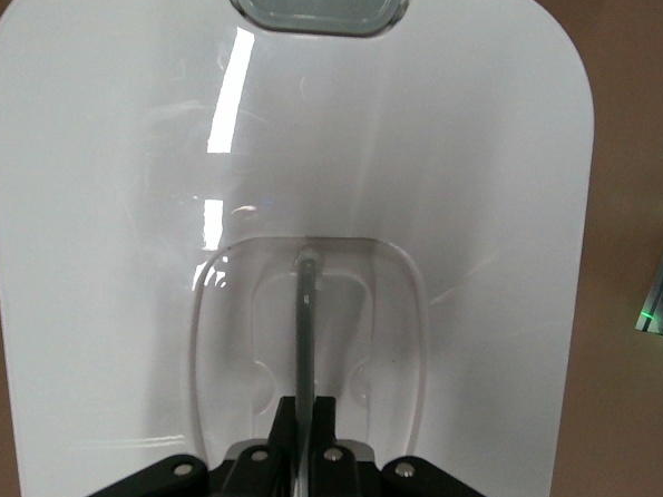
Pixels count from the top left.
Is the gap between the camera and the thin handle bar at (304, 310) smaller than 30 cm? Yep.
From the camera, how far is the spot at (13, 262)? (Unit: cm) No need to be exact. About 17 cm.
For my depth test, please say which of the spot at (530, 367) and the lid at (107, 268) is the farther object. The spot at (530, 367).
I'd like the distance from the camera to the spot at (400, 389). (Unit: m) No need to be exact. About 0.20 m.
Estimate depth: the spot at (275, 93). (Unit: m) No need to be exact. About 0.18 m.
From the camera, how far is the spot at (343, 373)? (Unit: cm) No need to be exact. About 20 cm.
